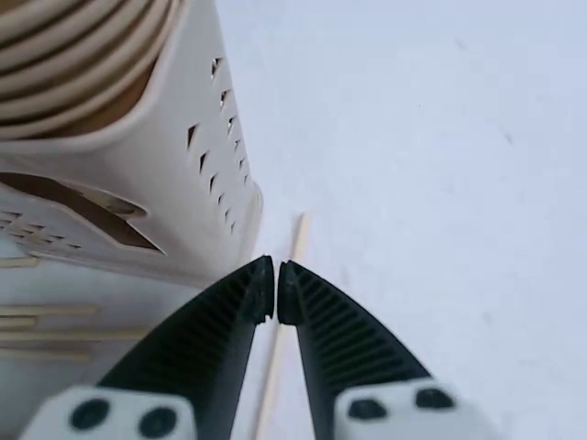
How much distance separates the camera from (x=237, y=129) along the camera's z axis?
0.174 metres

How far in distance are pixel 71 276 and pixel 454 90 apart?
0.271 meters

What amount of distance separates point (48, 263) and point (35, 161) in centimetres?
17.2

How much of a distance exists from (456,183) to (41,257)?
10.00 inches

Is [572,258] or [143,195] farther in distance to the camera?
[572,258]

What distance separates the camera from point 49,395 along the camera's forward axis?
220mm

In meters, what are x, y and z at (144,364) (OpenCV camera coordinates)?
(-0.033, 0.031, 0.088)

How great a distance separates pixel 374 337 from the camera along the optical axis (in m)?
0.098

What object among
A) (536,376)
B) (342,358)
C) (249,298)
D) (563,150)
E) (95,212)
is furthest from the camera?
(563,150)

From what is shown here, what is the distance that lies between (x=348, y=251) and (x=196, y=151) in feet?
0.448

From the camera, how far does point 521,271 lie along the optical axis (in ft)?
0.777

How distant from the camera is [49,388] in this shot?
22.1 centimetres

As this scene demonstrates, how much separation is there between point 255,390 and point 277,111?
0.579ft

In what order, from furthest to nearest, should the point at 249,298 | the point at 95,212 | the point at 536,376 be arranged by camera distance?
the point at 536,376, the point at 95,212, the point at 249,298

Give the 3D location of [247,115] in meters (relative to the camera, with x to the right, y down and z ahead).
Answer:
(-0.037, -0.072, 0.282)

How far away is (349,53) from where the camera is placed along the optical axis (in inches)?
11.69

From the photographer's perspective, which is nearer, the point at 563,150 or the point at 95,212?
the point at 95,212

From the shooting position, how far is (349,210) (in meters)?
0.255

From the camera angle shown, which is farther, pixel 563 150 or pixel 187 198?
pixel 563 150

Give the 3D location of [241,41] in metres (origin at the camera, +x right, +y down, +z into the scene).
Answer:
(-0.044, -0.132, 0.306)

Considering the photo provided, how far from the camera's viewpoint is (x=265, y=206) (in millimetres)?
258

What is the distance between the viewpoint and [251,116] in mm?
282

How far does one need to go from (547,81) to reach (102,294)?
12.47 inches
